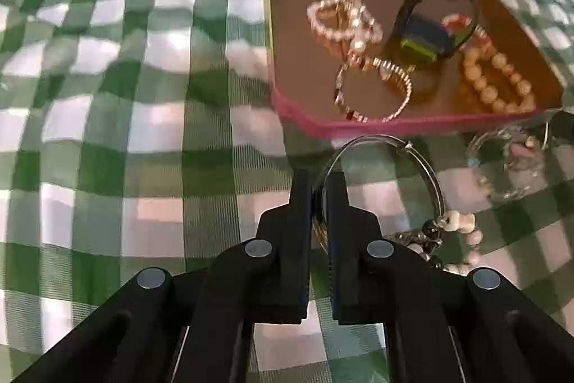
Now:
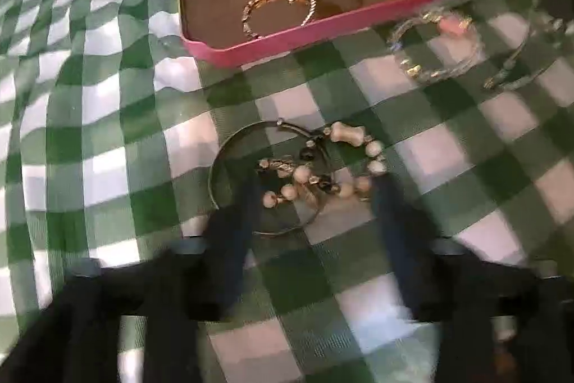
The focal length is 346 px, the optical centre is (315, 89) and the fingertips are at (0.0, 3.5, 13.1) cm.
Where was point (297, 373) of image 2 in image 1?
out of view
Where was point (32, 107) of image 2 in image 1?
[63, 105]
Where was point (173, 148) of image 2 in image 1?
[246, 219]
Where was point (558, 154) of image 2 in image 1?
out of view
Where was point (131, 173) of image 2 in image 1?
[188, 234]
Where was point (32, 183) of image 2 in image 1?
[54, 209]
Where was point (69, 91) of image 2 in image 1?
[117, 105]
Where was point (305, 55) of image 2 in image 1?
[397, 150]
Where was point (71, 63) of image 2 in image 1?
[123, 67]
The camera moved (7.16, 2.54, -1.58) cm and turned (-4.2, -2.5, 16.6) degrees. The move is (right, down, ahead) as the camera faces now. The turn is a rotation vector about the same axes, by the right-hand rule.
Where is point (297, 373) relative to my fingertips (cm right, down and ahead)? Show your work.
Match in image 1: out of view, so can't triangulate
Estimated depth ≈ 11.3 cm
Right of the camera ≈ -0.8 cm
Down from the camera ≈ 12.4 cm
Offset = (right, down, depth) − fingertips = (-0.8, 12.4, 11.3) − (0.0, 3.5, 13.1) = (-0.8, 8.9, -1.8) cm
Between the fingers? no
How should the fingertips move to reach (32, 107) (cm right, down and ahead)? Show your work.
Match in image 1: (63, 105)
Lens distortion: too large to triangulate
Estimated depth ≈ 19.0 cm
Right of the camera ≈ -20.8 cm
Down from the camera ≈ 1.3 cm
Offset = (right, down, depth) − fingertips = (-20.8, 1.3, 19.0) − (0.0, 3.5, 13.1) = (-20.8, -2.2, 5.9) cm
Between the fingers? no
